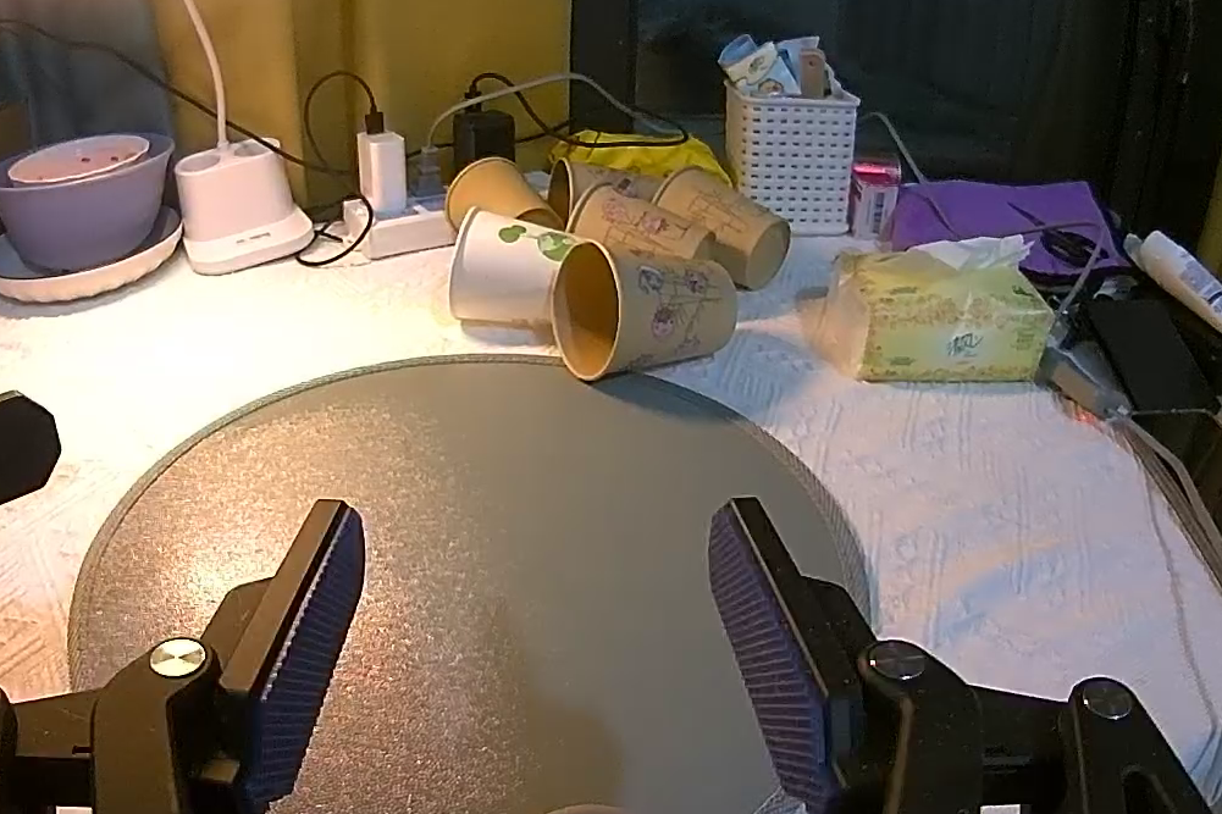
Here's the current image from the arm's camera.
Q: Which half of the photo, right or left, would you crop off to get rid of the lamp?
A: left
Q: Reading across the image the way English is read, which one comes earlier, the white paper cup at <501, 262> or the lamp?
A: the lamp
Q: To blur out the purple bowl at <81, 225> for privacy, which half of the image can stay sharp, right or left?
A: right
